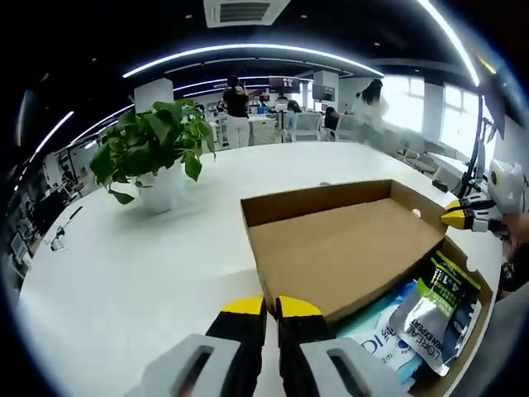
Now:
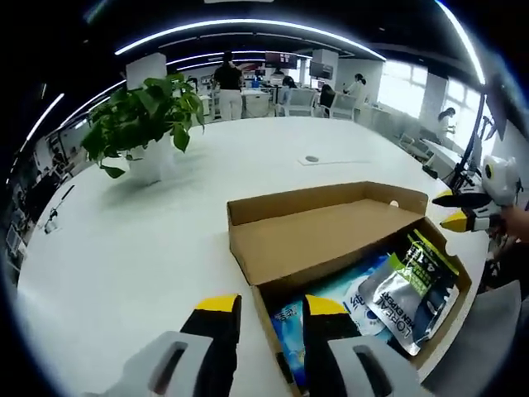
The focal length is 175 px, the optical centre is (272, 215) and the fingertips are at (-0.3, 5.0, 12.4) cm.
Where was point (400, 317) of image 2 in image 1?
[430, 342]
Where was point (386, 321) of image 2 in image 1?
[417, 348]
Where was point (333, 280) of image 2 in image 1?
[363, 313]
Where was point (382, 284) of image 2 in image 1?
[411, 313]
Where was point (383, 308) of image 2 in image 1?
[414, 335]
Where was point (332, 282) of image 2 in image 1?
[362, 315]
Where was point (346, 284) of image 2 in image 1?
[376, 316]
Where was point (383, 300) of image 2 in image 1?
[413, 328]
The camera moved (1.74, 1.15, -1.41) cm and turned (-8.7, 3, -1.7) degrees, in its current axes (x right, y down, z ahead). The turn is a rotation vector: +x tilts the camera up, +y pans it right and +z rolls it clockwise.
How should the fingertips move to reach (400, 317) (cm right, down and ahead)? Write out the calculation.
In image 1: (430, 342)
Lens distortion: too large to triangulate
Depth by eye ≈ 12.8 cm
Right of the camera ≈ 14.1 cm
Down from the camera ≈ 11.2 cm
Offset = (right, down, depth) − fingertips = (14.1, 11.2, 12.8) − (-0.3, 5.0, 12.4) = (14.4, 6.2, 0.4) cm
Is that point where the fingertips would close? no
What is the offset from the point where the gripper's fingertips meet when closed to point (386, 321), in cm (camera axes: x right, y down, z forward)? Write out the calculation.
In image 1: (417, 348)
Lens distortion: too large to triangulate
Depth by eye ≈ 13.2 cm
Right of the camera ≈ 12.3 cm
Down from the camera ≈ 11.3 cm
Offset = (right, down, depth) − fingertips = (12.3, 11.3, 13.2) − (-0.3, 5.0, 12.4) = (12.6, 6.3, 0.8) cm
Is that point where the fingertips would close? no
